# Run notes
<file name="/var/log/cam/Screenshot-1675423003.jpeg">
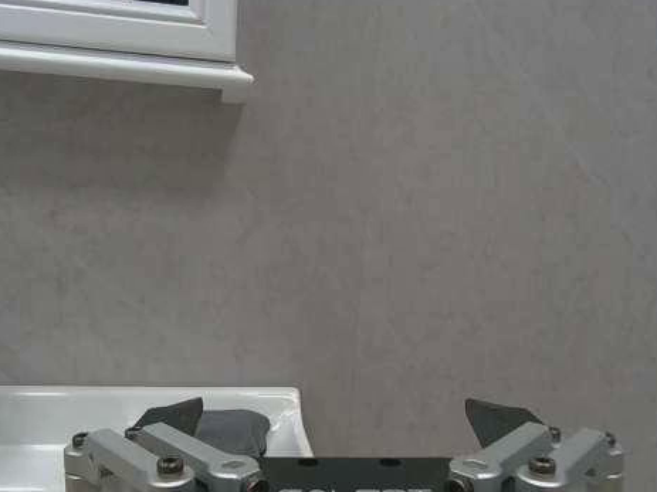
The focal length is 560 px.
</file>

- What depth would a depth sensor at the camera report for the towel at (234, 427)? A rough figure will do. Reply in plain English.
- The camera depth at the towel at (234, 427) is 0.63 meters.
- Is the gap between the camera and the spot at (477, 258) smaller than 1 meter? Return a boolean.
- True
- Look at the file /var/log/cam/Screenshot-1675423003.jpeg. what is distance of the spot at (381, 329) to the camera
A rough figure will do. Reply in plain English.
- From where the picture was taken, the spot at (381, 329) is about 0.76 meters away.
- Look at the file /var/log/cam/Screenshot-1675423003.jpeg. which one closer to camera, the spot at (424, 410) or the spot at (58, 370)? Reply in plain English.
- Measured from the camera, the closer of the spot at (424, 410) and the spot at (58, 370) is the spot at (58, 370).
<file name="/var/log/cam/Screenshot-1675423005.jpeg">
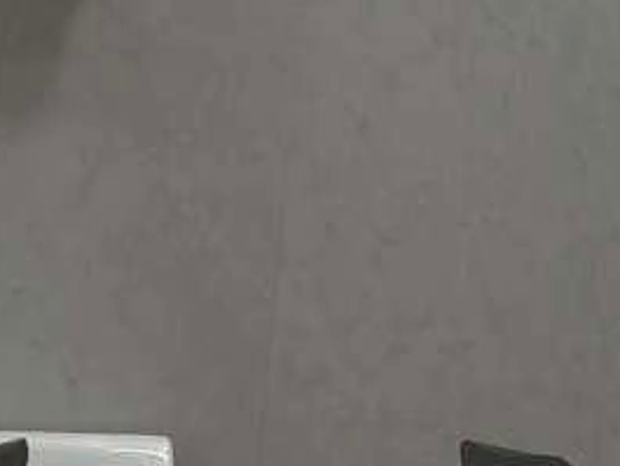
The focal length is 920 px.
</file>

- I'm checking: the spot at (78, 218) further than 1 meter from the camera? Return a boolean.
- False
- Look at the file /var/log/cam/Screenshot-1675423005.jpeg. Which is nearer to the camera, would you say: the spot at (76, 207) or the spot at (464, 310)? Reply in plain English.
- The nearer to the camera, of the spot at (76, 207) and the spot at (464, 310), is the spot at (76, 207).
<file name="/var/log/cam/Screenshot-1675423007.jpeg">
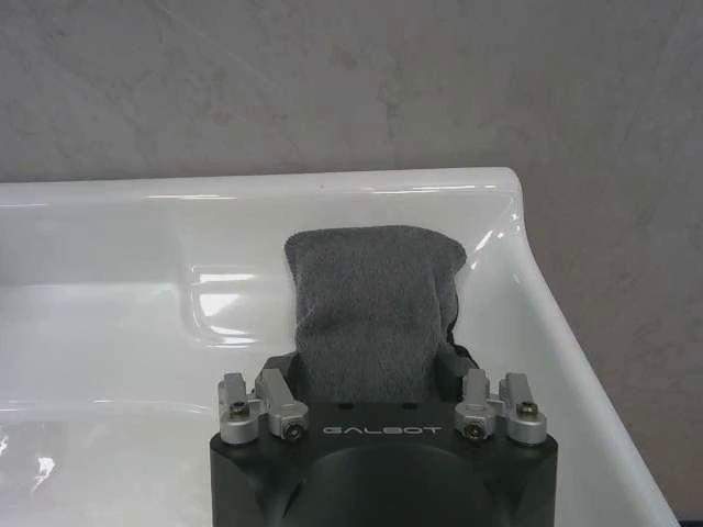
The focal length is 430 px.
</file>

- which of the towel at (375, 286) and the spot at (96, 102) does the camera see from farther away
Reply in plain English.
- Between the towel at (375, 286) and the spot at (96, 102), the one lying at greater depth is the spot at (96, 102).
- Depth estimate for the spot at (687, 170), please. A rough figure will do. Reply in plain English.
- The spot at (687, 170) sits 0.29 meters from the camera.
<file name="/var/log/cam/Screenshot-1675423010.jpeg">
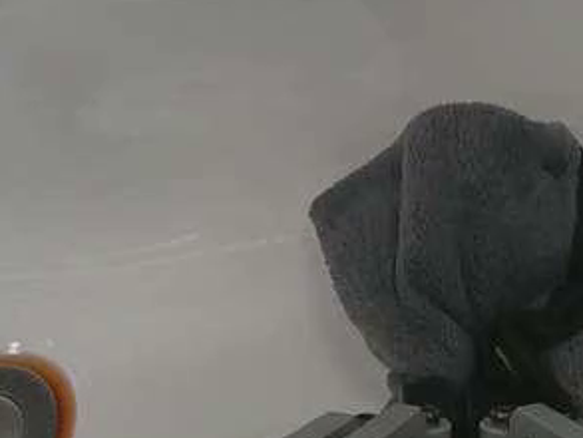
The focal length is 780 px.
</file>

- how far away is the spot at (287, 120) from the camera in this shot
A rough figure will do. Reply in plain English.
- In this image, the depth of the spot at (287, 120) is roughly 0.27 meters.
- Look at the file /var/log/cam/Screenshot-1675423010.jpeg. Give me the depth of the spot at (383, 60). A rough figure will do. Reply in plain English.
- Seen from the camera, the spot at (383, 60) lies at a depth of 0.25 meters.
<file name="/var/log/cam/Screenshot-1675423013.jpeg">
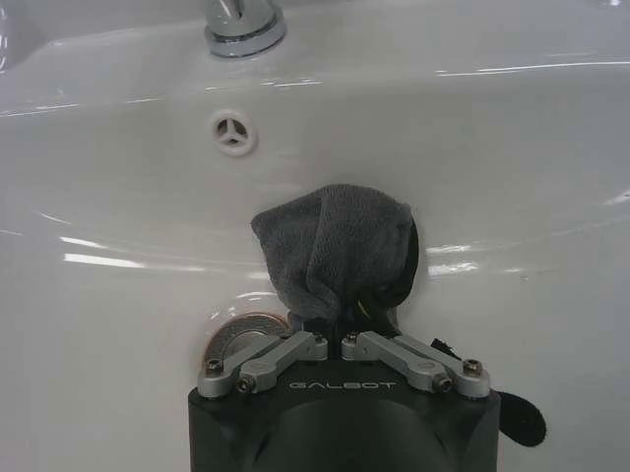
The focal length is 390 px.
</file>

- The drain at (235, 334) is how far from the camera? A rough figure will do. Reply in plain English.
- In this image, the depth of the drain at (235, 334) is roughly 0.25 meters.
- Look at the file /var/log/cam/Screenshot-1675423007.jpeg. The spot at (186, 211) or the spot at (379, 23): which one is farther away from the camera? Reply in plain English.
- Of the spot at (186, 211) and the spot at (379, 23), the one sitting further away is the spot at (186, 211).
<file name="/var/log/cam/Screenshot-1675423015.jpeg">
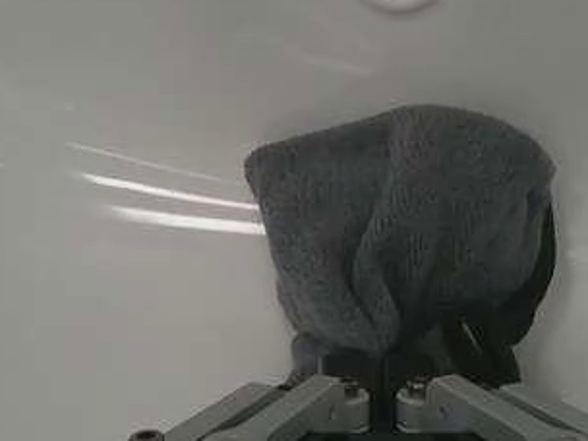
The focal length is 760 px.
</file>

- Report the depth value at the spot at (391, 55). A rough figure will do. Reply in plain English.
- The spot at (391, 55) has a depth from the camera of 0.22 meters.
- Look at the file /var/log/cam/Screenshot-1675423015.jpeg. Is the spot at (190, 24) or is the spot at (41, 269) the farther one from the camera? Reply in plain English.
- As for the spot at (190, 24) and the spot at (41, 269), the farther away is the spot at (41, 269).
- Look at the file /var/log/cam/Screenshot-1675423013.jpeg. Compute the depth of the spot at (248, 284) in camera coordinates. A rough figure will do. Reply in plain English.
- The spot at (248, 284) lies at roughly 0.27 meters from the camera.
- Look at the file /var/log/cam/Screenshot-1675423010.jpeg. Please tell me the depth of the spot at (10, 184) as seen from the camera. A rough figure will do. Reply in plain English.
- The camera's distance to the spot at (10, 184) comes out to 0.30 meters.
